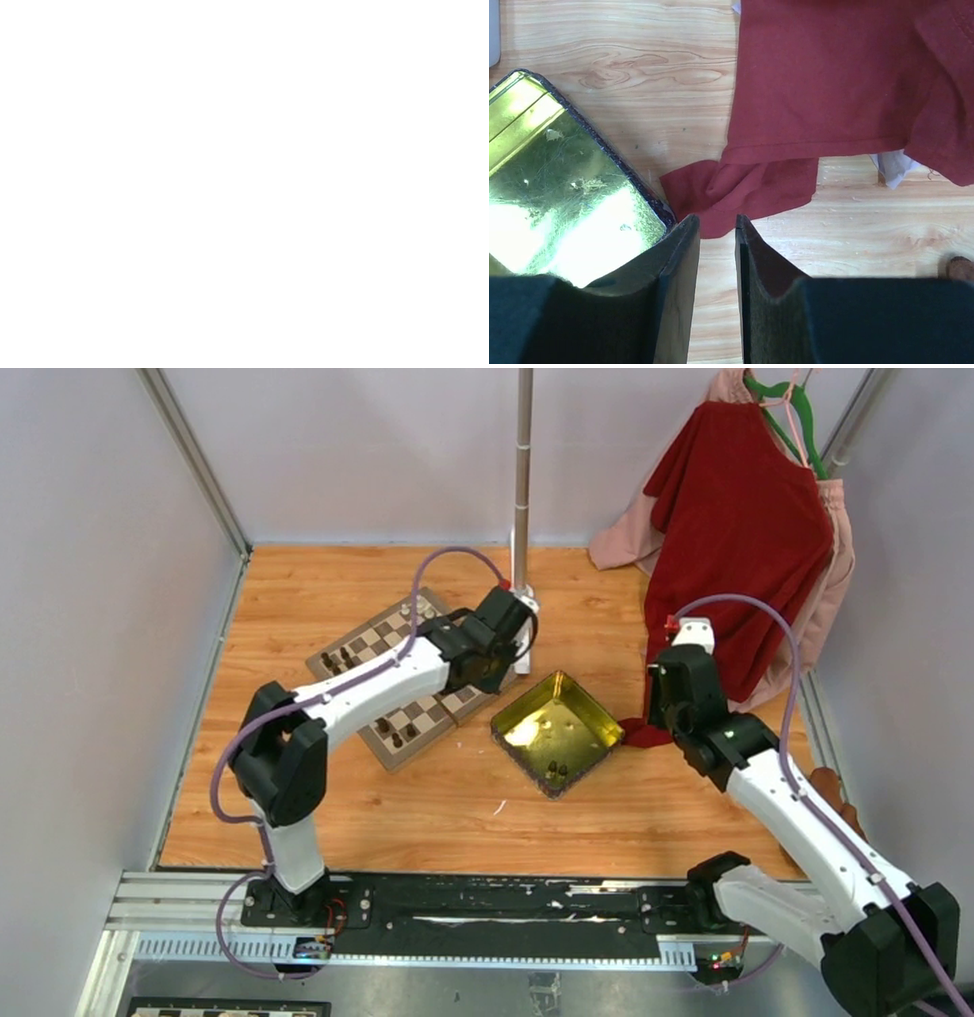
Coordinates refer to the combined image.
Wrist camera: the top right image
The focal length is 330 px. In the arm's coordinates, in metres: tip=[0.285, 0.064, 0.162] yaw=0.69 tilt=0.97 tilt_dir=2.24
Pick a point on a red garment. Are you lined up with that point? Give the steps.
Red garment: pixel (866, 76)
Where the gripper would land if it went straight down: (719, 219)
Error right in the image ≈ 0.099 m
Error up in the image ≈ 0.097 m
Image right, in the arm's axes = (cos(yaw), sin(yaw)) = (cos(0.69), sin(0.69)) = (0.771, 0.637)
Image up, in the arm's axes = (-sin(yaw), cos(yaw)) = (-0.637, 0.771)
Move = error right · image right + error up · image up = 0.099 · (0.771, 0.637) + 0.097 · (-0.637, 0.771) = (0.015, 0.138) m
Goal = tip + move = (0.285, 0.064) + (0.015, 0.138) = (0.300, 0.202) m
Length of the move = √(0.015² + 0.138²) = 0.139 m
Lined up (within 0.02 m)? 0.139 ≥ 0.02, so no
